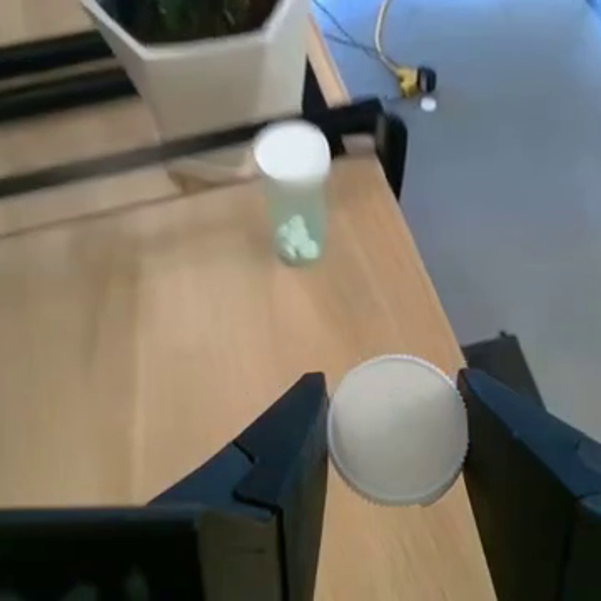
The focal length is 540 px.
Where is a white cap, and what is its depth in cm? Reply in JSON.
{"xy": [398, 414], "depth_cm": 9.5}
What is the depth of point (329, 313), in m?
0.22
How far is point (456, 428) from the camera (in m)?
0.09
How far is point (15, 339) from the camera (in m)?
0.22
